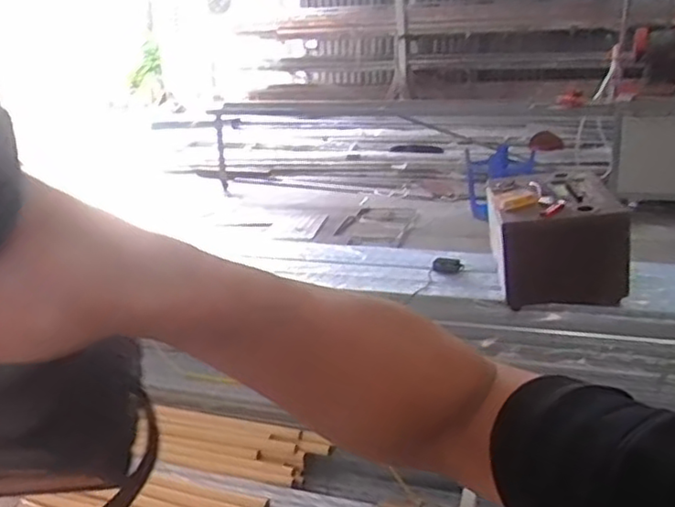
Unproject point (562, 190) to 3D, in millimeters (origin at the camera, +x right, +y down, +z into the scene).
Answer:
(547, -152, 1678)

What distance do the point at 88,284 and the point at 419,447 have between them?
0.220 meters

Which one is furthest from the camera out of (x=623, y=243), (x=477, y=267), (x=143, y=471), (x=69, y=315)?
(x=477, y=267)

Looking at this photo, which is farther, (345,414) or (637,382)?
(637,382)

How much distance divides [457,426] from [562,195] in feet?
4.511

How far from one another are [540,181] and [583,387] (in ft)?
4.691

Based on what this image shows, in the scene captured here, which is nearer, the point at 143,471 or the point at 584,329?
the point at 143,471

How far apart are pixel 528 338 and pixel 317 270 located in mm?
570

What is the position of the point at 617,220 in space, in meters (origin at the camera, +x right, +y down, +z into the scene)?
(0.618, -0.074, 1.525)

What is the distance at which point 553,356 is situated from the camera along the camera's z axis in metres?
1.610

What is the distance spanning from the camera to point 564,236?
152.7 cm

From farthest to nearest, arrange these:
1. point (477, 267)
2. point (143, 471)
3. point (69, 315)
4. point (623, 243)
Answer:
point (477, 267)
point (623, 243)
point (143, 471)
point (69, 315)

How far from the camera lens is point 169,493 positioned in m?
1.470

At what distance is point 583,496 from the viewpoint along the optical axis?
304 millimetres

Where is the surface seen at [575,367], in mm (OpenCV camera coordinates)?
(553, 264, 1606)

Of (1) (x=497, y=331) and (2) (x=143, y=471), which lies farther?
(1) (x=497, y=331)

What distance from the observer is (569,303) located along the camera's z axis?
5.262 feet

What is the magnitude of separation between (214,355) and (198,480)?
1.277m

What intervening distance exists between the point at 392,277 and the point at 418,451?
144.7 cm

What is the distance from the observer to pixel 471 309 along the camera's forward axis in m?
1.666

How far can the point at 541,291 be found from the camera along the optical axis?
5.250ft

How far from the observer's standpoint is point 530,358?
1.624 meters

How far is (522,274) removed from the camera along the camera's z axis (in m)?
1.571
